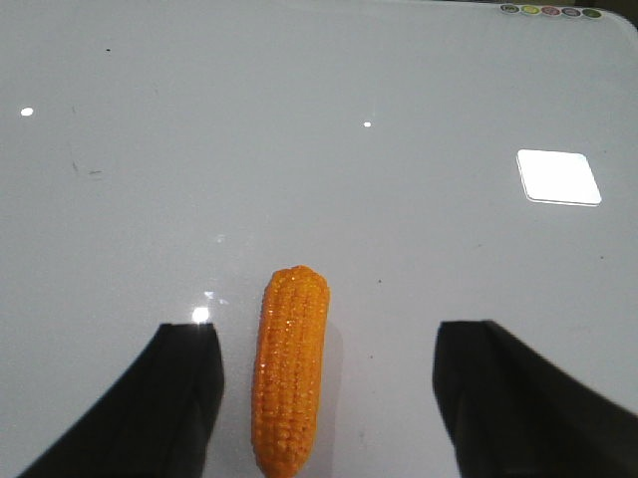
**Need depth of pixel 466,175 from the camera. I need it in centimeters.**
Pixel 466,175 lies at roughly 46.5 centimeters from the camera.

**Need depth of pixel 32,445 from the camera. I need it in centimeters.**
Pixel 32,445 lies at roughly 29.6 centimeters from the camera.

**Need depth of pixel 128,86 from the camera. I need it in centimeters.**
Pixel 128,86 lies at roughly 54.5 centimeters from the camera.

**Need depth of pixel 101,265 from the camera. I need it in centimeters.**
Pixel 101,265 lies at roughly 38.4 centimeters from the camera.

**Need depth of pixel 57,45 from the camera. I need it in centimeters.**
Pixel 57,45 lies at roughly 59.6 centimeters from the camera.

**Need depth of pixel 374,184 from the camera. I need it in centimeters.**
Pixel 374,184 lies at roughly 45.3 centimeters from the camera.

